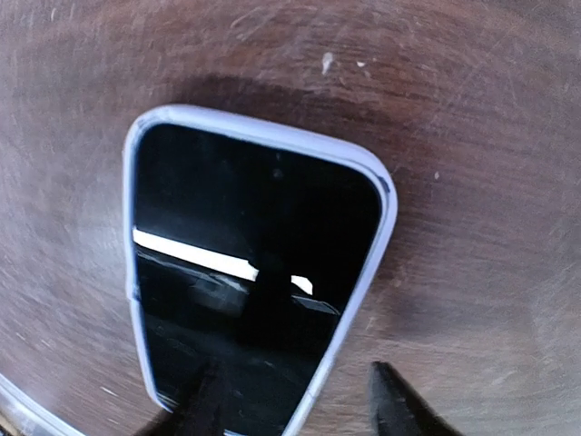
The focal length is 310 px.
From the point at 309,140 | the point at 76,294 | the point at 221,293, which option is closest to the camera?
the point at 309,140

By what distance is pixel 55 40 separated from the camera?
0.08m

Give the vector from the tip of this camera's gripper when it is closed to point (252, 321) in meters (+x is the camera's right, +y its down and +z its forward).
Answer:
(-0.015, -0.022, 0.000)

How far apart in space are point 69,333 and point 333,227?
0.587ft

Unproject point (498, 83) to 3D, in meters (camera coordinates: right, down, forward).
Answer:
(0.055, -0.036, 0.065)

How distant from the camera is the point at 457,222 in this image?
8.2 cm

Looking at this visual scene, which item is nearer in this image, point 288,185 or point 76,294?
point 288,185

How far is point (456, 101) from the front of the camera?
70 mm

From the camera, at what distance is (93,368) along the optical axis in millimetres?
156

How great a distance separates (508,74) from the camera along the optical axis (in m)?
0.06

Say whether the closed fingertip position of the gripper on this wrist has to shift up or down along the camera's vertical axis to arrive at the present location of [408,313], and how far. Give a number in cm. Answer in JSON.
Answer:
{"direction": "up", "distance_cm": 2.1}

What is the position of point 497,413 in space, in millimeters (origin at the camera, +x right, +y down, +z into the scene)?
(107, 104, 114)

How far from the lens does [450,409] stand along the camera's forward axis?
0.380ft

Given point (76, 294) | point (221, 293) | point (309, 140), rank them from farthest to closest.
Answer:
point (76, 294) → point (221, 293) → point (309, 140)

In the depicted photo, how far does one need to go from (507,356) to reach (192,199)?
134 mm

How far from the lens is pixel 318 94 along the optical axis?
7.6 centimetres

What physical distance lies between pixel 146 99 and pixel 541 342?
17.6 cm

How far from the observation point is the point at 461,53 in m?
0.06

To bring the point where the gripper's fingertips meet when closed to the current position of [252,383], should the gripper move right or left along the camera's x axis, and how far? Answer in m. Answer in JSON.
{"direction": "left", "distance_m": 0.018}

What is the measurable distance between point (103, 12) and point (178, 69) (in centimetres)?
4.0

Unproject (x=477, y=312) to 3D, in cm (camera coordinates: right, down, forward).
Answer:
(6.5, 3.4, 9.3)

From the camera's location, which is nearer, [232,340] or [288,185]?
[288,185]

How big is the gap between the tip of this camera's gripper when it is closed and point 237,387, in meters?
0.03

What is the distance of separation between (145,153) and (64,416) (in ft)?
1.26

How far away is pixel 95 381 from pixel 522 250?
0.830 feet

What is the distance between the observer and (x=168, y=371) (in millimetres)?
113

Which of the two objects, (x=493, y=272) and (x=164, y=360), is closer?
(x=493, y=272)
